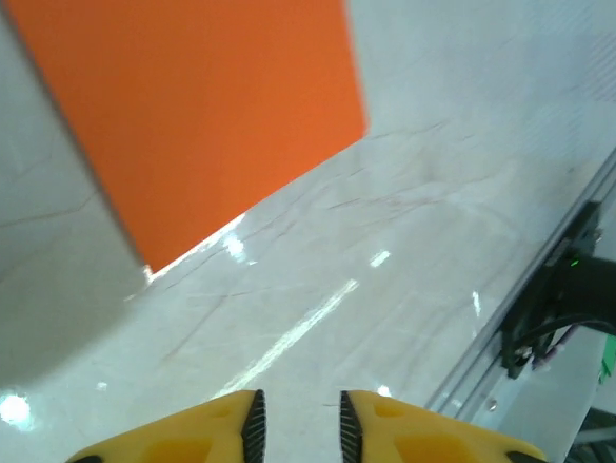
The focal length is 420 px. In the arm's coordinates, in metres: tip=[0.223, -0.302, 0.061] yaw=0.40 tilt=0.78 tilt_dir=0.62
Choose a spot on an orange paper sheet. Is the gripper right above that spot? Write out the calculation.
Orange paper sheet: at (200, 104)
Going straight down, the gripper lands at: (195, 340)
Gap right in the picture ≈ 0.007 m
Gap up in the picture ≈ 0.067 m
Picture right, in the arm's axes = (cos(yaw), sin(yaw)) = (cos(0.40), sin(0.40)) = (0.921, 0.389)
Picture up, in the arm's axes = (-sin(yaw), cos(yaw)) = (-0.389, 0.921)
Move = gap right × picture right + gap up × picture up = 0.007 × (0.921, 0.389) + 0.067 × (-0.389, 0.921) = (-0.020, 0.064) m
Target = tip + move = (0.223, -0.302) + (-0.020, 0.064) = (0.203, -0.238) m
Length of the move = √((-0.020)² + 0.064²) = 0.067 m
Lined up (within 0.02 m)? 0.067 ≥ 0.02, so no
